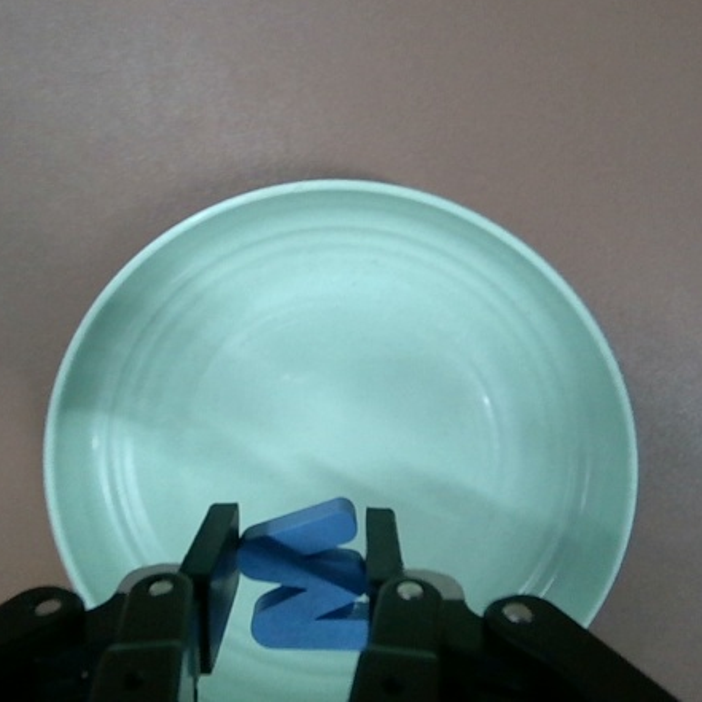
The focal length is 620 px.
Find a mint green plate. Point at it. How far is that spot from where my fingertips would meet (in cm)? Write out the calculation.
Where the fingertips would meet: pixel (300, 560), depth ≈ 16.4 cm
Mint green plate: pixel (325, 339), depth ≈ 22.3 cm
Forward = object depth − fingertip depth = 22.3 − 16.4 = 5.9 cm
Right of the fingertips ≈ 0.5 cm
Down from the fingertips ≈ -5.8 cm
Distance = √(forward² + right² + down²) = √(5.9² + 0.5² + (-5.8)²) = 8.3 cm
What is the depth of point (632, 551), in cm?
23.5
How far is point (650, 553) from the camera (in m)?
0.23
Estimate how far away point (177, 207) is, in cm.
22.3
